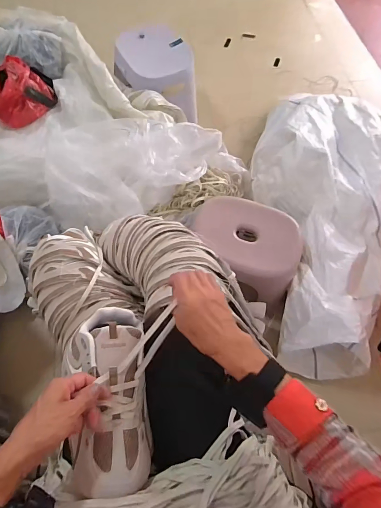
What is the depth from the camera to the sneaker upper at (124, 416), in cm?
45.4
